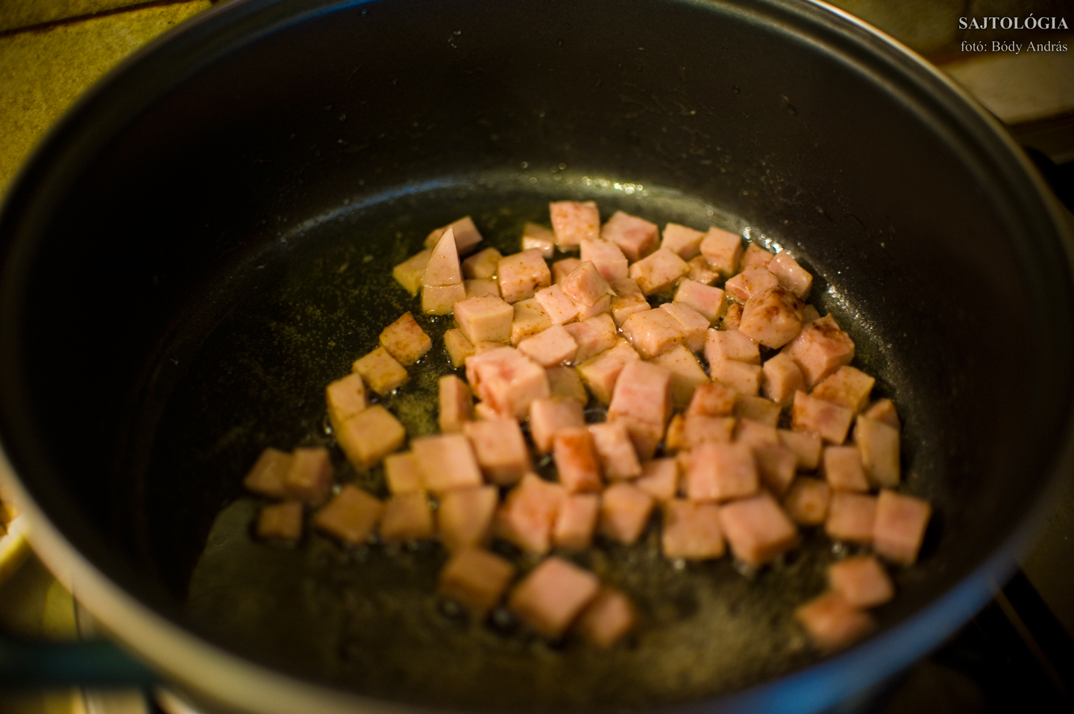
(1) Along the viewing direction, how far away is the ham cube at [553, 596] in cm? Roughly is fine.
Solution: 20 cm.
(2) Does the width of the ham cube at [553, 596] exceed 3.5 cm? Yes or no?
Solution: No.
